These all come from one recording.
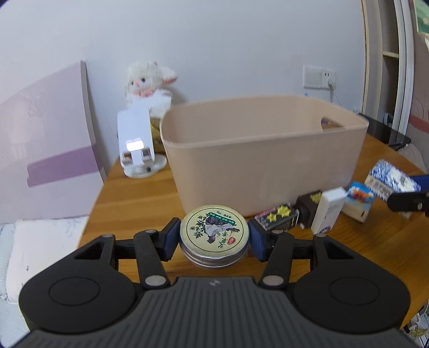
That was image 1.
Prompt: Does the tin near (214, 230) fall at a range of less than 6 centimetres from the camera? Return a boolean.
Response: False

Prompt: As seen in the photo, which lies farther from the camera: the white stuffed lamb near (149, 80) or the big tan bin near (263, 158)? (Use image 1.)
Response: The white stuffed lamb.

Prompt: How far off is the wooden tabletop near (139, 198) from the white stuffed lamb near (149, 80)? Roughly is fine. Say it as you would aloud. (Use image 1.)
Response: Thirty-six centimetres.

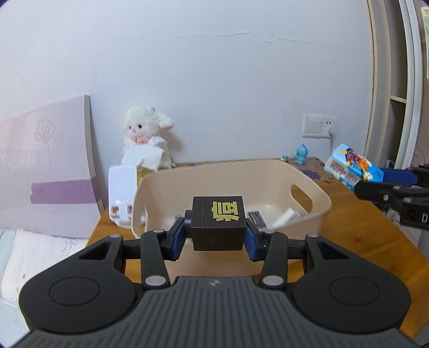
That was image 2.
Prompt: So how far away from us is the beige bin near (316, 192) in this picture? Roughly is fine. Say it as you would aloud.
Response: Thirty-two centimetres.

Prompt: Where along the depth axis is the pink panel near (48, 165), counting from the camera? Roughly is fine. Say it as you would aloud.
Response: Fifty-seven centimetres.

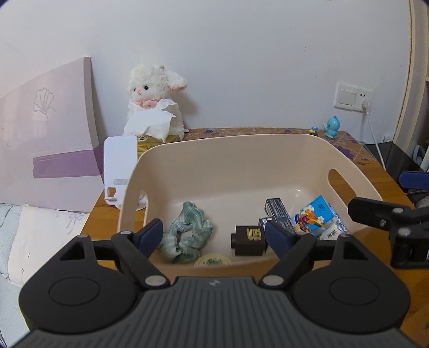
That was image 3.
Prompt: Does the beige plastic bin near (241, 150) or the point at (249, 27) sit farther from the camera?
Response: The point at (249, 27).

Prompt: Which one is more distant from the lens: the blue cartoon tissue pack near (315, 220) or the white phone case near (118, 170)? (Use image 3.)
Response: The white phone case.

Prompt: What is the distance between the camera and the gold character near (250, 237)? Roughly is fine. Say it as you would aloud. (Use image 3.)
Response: Twenty-six centimetres.

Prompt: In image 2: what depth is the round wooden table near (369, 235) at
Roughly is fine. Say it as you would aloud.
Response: Thirty-four centimetres.

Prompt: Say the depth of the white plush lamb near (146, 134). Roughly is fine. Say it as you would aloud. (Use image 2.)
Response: Fifty-six centimetres.

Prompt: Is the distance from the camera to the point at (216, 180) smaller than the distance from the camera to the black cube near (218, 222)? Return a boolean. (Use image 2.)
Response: False

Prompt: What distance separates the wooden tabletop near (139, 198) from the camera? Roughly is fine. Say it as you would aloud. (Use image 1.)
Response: Thirty-three centimetres.

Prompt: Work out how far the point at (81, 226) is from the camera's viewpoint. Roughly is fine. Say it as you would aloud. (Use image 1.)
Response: Sixty-one centimetres.

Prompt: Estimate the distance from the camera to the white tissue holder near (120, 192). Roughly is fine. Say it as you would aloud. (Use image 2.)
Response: Thirty-nine centimetres.

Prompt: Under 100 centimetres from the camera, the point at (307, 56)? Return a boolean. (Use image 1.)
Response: True

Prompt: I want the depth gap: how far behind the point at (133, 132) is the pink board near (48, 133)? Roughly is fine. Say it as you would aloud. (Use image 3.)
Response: Nine centimetres.

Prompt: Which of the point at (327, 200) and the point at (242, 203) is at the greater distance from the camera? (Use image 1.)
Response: The point at (242, 203).

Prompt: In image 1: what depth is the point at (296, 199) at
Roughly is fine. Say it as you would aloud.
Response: Twenty-six centimetres.

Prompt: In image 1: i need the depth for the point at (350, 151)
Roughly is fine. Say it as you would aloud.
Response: Twenty-three centimetres.

